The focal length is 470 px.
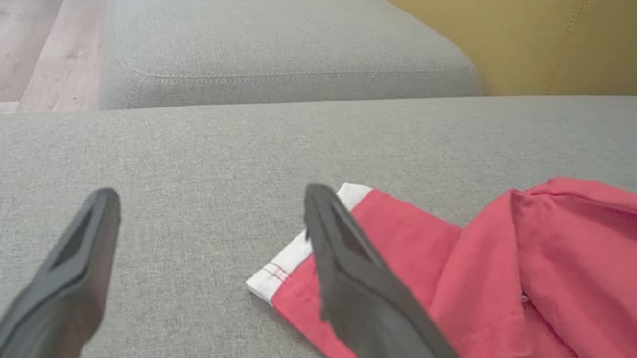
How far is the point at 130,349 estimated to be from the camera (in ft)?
0.70

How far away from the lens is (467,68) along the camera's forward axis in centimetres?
76.9

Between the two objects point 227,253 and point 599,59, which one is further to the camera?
point 599,59

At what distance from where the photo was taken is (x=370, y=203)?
10.92 inches

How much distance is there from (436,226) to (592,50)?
0.57 metres

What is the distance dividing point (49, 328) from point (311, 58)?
0.63m

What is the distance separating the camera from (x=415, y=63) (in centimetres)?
71.7

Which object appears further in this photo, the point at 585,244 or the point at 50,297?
the point at 585,244

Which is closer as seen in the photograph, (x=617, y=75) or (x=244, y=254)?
(x=244, y=254)

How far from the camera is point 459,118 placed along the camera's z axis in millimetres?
484

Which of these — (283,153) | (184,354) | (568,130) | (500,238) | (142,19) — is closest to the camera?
(184,354)

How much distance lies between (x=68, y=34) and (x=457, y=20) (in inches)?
53.01

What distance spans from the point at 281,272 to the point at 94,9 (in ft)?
6.54

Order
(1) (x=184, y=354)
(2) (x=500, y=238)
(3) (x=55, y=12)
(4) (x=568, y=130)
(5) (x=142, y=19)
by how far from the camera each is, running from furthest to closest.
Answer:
(3) (x=55, y=12)
(5) (x=142, y=19)
(4) (x=568, y=130)
(2) (x=500, y=238)
(1) (x=184, y=354)

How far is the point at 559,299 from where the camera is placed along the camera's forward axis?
25.6cm

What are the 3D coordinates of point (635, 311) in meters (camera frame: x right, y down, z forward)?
(0.135, 0.057, 0.235)

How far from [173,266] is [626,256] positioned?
0.743ft

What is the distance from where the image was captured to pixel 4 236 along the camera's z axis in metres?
0.26

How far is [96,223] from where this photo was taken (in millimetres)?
84

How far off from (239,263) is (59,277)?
20.1cm

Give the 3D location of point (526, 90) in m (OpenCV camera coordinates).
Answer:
(0.301, -0.133, 0.772)

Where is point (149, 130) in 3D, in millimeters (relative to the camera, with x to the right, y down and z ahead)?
(-147, -43, 391)

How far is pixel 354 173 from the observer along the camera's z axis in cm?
36.4
